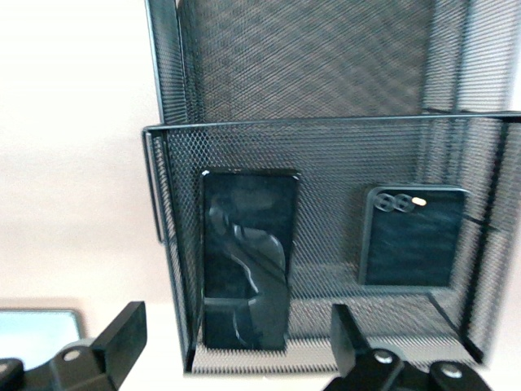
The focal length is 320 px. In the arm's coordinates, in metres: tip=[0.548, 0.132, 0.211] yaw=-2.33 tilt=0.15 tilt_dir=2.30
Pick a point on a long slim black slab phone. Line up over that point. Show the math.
Long slim black slab phone: pixel (248, 244)
Going straight down, the gripper lands at: (248, 249)
Gap right in the picture ≈ 0.001 m
Gap up in the picture ≈ 0.004 m
Picture right, in the arm's axes = (cos(yaw), sin(yaw)) = (cos(-2.33), sin(-2.33)) = (-0.688, -0.725)
Picture up, in the arm's axes = (-sin(yaw), cos(yaw)) = (0.725, -0.688)
Move = gap right × picture right + gap up × picture up = 0.001 × (-0.688, -0.725) + 0.004 × (0.725, -0.688) = (0.002, -0.003) m
New position = tip + move = (0.548, 0.132) + (0.002, -0.003) = (0.550, 0.129) m
Distance to move = √(0.002² + (-0.003)²) = 0.004 m
Lined up to begin with (within 0.02 m)? 0.004 < 0.02, so yes
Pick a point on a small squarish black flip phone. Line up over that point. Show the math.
Small squarish black flip phone: pixel (414, 235)
Going straight down, the gripper lands at: (248, 249)
Gap right in the picture ≈ 0.122 m
Gap up in the picture ≈ 0.011 m
Picture right, in the arm's axes = (cos(yaw), sin(yaw)) = (cos(-2.33), sin(-2.33)) = (-0.688, -0.725)
Picture up, in the arm's axes = (-sin(yaw), cos(yaw)) = (0.725, -0.688)
Move = gap right × picture right + gap up × picture up = 0.122 × (-0.688, -0.725) + 0.011 × (0.725, -0.688) = (-0.076, -0.096) m
New position = tip + move = (0.548, 0.132) + (-0.076, -0.096) = (0.472, 0.036) m
Distance to move = √((-0.076)² + (-0.096)²) = 0.122 m
Lined up to begin with (within 0.02 m)? 0.122 ≥ 0.02, so no
